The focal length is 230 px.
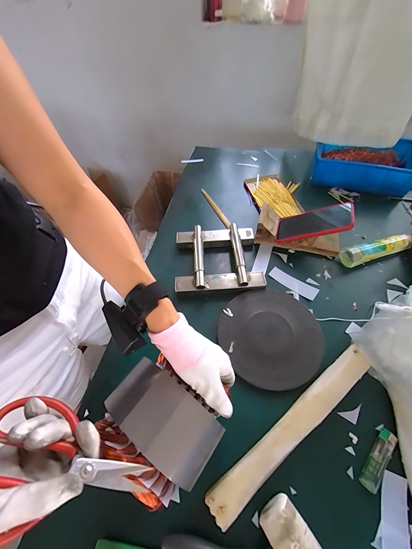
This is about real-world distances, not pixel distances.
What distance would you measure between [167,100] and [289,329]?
4.980 ft

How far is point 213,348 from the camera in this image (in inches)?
11.75

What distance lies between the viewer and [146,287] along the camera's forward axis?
27.1 centimetres

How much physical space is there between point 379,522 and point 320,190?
736mm

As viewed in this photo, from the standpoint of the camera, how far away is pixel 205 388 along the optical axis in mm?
264

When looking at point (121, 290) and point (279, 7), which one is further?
point (279, 7)

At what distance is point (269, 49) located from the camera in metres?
0.811

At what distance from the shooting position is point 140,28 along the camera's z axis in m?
1.171

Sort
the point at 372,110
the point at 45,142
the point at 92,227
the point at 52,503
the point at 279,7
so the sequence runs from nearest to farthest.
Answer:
the point at 52,503
the point at 45,142
the point at 92,227
the point at 372,110
the point at 279,7

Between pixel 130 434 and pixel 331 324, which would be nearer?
pixel 130 434

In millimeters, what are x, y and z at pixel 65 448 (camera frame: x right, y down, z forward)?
(-137, 170, 222)

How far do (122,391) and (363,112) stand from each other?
0.877 m

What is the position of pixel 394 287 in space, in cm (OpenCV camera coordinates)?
(42.0, 2.9, 50.7)

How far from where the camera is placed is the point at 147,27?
1.186m

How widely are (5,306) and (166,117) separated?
1.525 meters

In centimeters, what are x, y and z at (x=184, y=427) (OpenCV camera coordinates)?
(-2.4, 17.2, 25.5)

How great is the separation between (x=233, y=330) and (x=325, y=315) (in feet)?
0.642

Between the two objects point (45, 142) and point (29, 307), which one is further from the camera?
point (29, 307)

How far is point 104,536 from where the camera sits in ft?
0.956

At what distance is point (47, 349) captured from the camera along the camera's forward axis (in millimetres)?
394

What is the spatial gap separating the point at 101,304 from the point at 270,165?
2.405ft

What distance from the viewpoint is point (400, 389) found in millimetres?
348

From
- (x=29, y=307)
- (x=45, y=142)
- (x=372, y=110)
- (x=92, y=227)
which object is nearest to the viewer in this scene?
(x=45, y=142)
